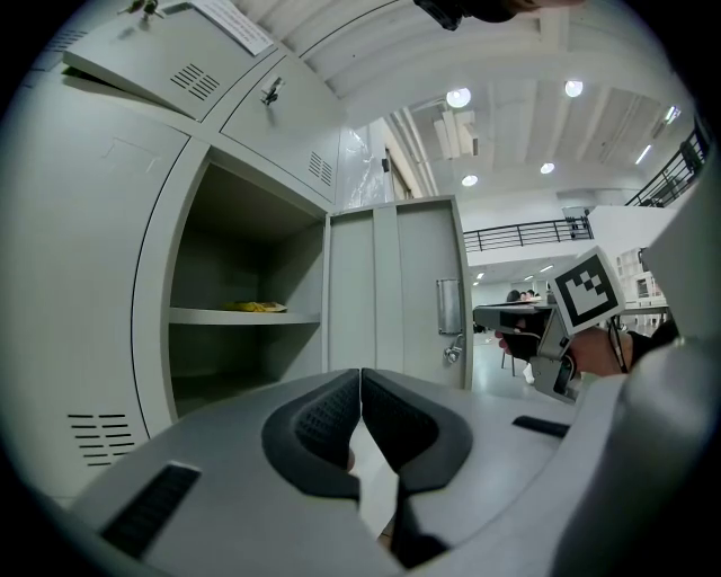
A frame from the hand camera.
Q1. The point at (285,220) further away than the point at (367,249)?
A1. yes

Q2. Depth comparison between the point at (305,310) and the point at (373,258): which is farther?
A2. the point at (305,310)

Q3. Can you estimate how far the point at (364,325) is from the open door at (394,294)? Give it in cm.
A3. 7.5 cm

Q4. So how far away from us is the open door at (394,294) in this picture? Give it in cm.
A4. 27.9 cm

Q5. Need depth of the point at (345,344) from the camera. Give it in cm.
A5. 30.4 cm

